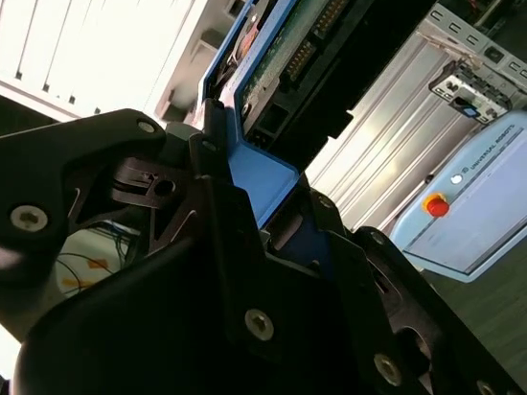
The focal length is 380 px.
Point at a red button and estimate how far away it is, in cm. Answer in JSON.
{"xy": [435, 202], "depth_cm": 58.1}
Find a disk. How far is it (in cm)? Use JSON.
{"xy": [292, 36], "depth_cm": 13.1}
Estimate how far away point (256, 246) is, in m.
0.084
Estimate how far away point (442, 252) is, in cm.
65.8
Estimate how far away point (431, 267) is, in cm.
67.6
